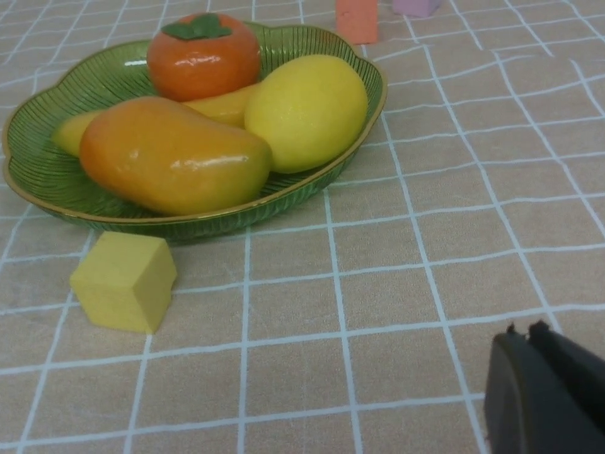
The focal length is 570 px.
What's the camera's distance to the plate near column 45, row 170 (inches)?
14.5in.

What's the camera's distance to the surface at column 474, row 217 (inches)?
12.9in.

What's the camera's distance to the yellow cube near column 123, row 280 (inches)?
10.5in.

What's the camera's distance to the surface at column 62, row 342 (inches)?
11.3in.

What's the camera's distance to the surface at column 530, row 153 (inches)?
14.4in.

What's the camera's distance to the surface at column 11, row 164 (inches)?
13.5in.

